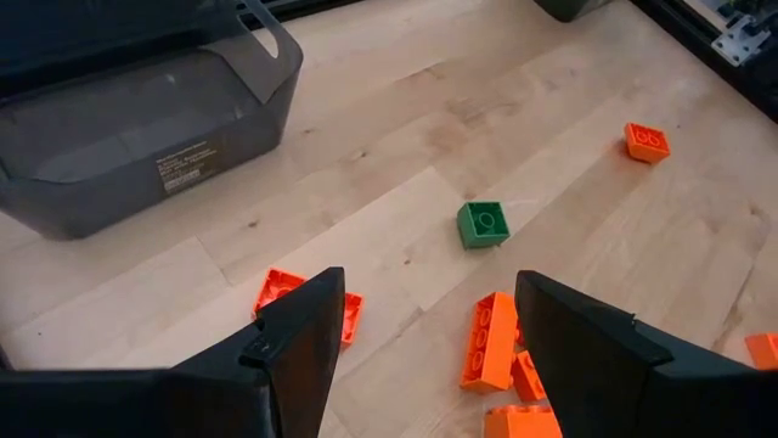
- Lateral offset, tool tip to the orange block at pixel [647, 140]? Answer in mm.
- Right: 269 mm
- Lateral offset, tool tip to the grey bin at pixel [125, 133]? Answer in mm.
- Left: 213 mm
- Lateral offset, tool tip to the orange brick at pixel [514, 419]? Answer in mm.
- Right: 66 mm
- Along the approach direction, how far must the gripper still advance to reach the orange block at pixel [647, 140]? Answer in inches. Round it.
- About 13 in
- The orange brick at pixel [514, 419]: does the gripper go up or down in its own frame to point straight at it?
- Down
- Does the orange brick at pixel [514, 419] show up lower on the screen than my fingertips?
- Yes
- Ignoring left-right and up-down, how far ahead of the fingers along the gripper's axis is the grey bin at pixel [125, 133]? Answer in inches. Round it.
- About 8 in
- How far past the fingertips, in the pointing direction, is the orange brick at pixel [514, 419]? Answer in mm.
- About 93 mm
